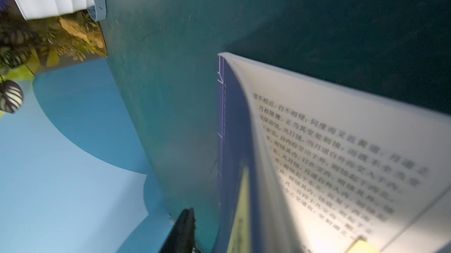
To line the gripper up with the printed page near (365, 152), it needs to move 2.7 inches right.
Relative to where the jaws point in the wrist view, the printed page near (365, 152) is 1.7 inches up.
